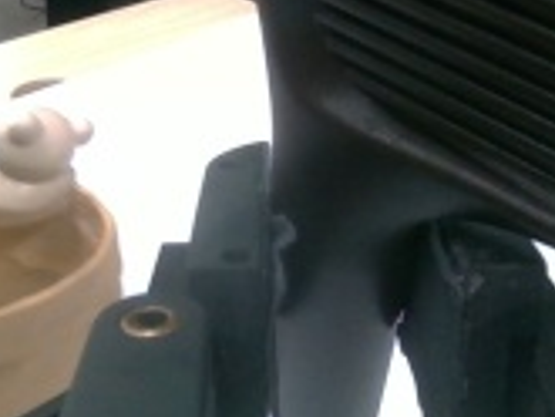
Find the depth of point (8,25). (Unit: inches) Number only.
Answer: 73.3
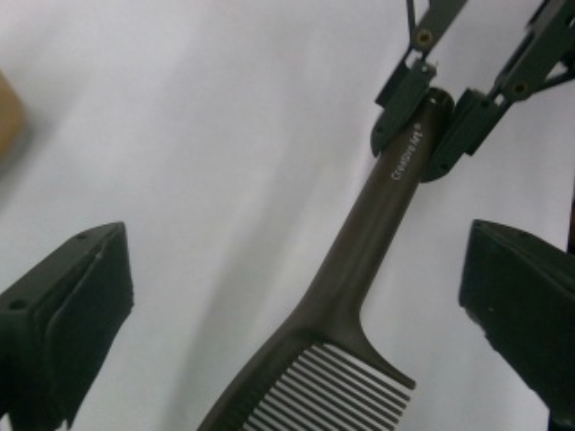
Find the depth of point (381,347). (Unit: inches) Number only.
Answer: 7.4
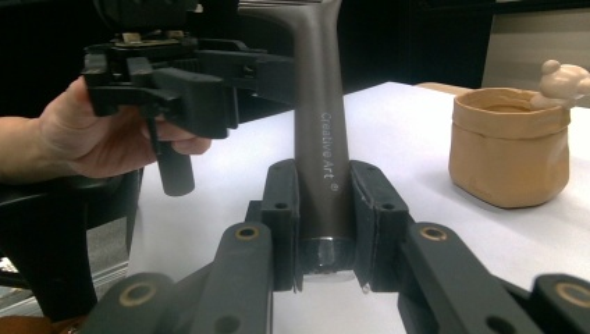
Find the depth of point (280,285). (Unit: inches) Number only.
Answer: 2.9
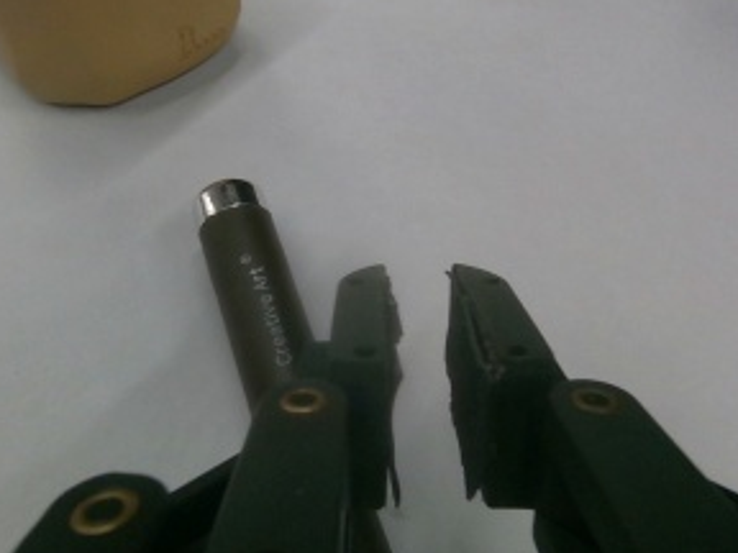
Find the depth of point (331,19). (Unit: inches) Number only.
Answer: 8.5
